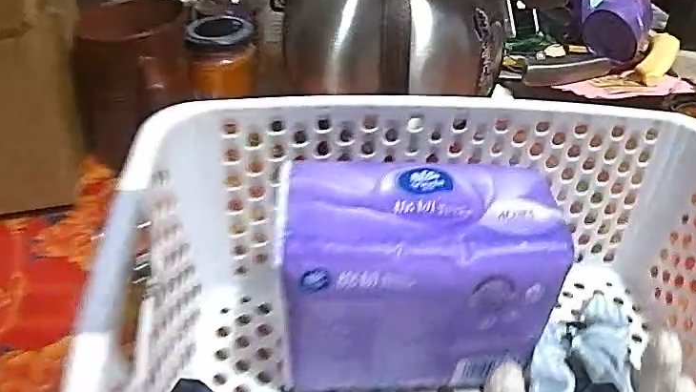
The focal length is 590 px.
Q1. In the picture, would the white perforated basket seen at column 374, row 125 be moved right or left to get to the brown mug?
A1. left

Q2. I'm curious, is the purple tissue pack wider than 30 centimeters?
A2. Nope.

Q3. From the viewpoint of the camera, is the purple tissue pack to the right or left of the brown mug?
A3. right

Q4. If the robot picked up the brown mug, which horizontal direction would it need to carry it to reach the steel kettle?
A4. right

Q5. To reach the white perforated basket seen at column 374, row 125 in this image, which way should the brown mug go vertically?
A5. down

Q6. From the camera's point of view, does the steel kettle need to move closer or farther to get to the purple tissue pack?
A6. closer

